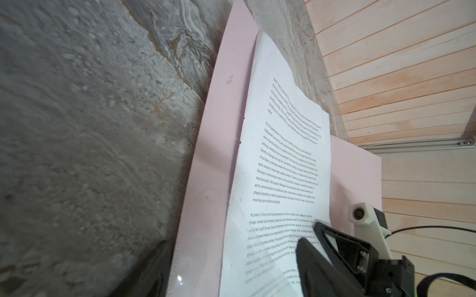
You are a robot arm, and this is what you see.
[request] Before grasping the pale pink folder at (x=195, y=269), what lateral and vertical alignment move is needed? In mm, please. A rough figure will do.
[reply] 23 mm to the left, 24 mm down
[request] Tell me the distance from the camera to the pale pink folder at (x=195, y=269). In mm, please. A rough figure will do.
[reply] About 108 mm
